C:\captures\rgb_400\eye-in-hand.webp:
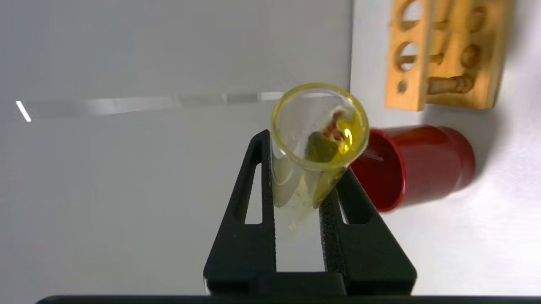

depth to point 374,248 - 2.9 in
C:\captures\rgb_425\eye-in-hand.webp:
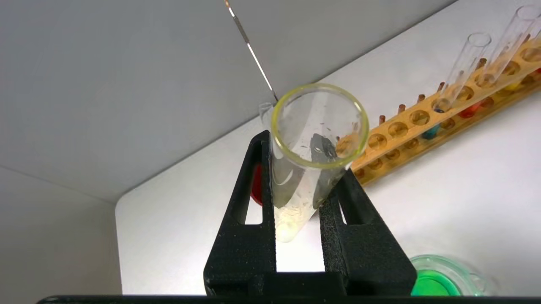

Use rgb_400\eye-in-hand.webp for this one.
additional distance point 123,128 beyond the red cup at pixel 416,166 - 5.4 in
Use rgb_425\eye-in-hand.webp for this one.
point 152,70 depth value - 15.1 in
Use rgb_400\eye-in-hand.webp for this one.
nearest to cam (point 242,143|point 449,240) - point 449,240
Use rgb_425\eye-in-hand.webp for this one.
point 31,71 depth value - 12.9 in
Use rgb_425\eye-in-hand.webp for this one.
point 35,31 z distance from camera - 11.8 in
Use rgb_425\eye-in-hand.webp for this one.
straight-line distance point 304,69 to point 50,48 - 14.4 in
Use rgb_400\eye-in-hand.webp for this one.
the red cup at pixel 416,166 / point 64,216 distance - 17.4 in
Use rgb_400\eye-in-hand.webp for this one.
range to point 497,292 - 10.0 in
